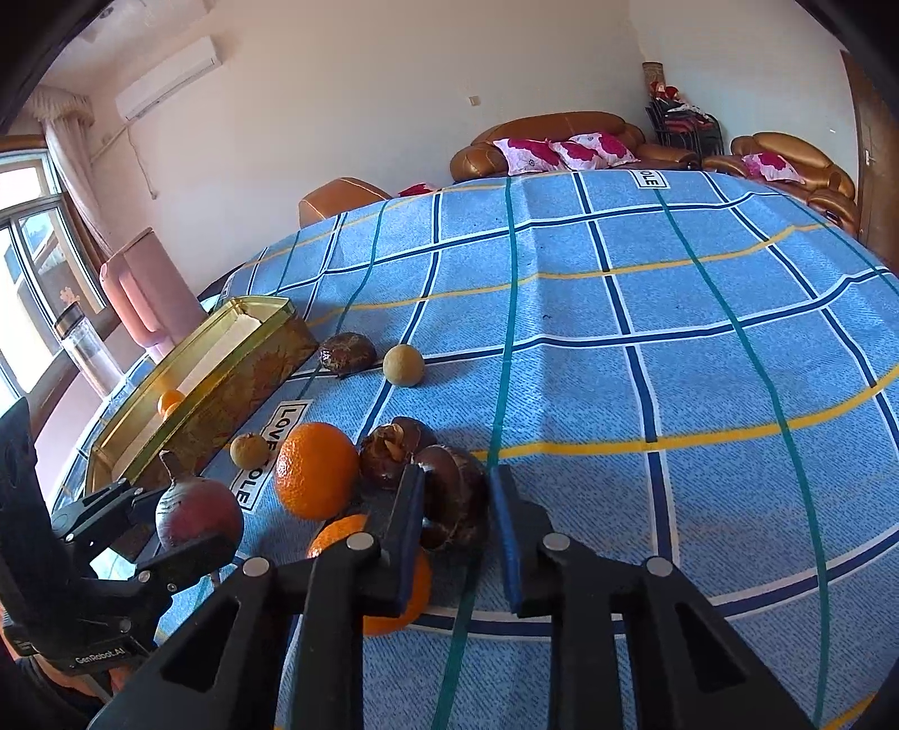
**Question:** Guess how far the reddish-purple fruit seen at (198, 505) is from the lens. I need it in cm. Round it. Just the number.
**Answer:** 12

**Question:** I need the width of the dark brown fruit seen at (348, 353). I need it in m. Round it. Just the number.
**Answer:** 0.04

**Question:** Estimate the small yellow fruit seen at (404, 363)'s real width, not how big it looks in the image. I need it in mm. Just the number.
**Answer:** 26

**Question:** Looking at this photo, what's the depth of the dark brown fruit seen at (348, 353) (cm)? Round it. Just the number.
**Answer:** 23

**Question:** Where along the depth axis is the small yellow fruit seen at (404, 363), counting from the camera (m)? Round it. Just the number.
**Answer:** 0.21

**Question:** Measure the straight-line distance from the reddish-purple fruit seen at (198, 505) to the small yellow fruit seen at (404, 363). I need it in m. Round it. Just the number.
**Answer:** 0.14

